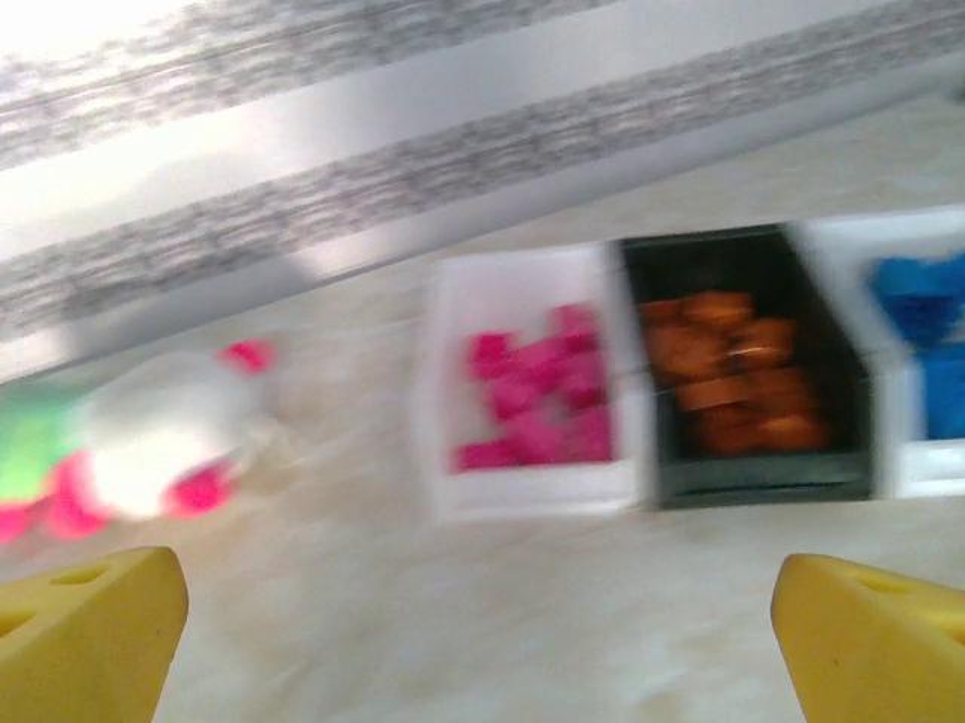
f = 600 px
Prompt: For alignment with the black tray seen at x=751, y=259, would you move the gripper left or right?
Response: right

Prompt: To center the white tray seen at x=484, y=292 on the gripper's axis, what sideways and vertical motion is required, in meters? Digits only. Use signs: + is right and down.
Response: (0.005, 0.069)

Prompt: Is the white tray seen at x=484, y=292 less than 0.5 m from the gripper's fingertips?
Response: Yes

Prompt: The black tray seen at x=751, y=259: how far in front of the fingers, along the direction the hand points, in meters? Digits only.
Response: 0.325

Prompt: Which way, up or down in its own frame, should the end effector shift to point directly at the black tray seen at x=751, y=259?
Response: down

